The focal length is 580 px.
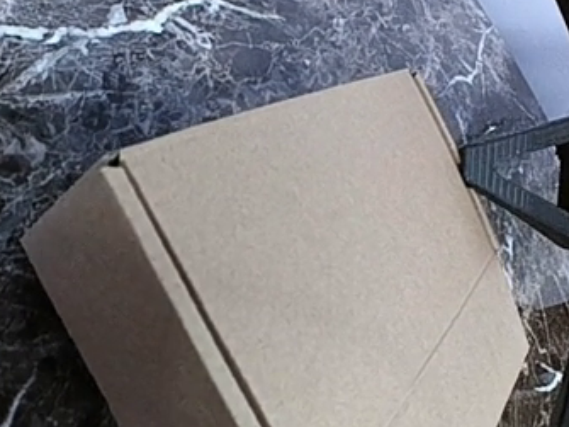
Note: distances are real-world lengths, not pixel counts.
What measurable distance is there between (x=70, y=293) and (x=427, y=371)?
0.370 ft

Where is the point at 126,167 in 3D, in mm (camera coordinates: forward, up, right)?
(121, 10, -34)

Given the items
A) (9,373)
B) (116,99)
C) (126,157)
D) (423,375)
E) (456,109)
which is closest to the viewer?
(126,157)

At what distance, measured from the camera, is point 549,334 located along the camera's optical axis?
0.399 meters

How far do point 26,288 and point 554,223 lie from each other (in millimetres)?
218

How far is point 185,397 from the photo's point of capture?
0.425 feet

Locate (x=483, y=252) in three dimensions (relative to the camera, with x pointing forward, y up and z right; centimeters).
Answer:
(24.3, -1.6, 8.6)

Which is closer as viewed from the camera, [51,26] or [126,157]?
[126,157]

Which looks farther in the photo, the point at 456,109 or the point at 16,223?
the point at 456,109

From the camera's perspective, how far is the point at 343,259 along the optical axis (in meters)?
0.166

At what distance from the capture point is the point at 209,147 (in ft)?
0.463

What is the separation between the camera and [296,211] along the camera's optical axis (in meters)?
0.157

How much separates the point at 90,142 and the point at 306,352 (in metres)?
0.104

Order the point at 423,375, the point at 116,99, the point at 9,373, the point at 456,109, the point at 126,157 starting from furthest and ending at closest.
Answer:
the point at 456,109 → the point at 116,99 → the point at 423,375 → the point at 9,373 → the point at 126,157

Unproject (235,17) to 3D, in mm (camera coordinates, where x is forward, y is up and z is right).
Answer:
(268, 93, -21)

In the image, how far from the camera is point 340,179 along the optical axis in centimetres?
17.9

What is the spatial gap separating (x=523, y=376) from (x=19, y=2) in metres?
0.351

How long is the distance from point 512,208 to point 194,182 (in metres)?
0.174

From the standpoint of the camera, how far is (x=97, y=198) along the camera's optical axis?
123mm

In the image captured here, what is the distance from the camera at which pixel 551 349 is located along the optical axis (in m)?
0.393

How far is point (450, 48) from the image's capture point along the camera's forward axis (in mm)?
446

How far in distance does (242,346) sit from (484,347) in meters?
0.130

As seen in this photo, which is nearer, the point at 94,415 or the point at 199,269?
the point at 199,269
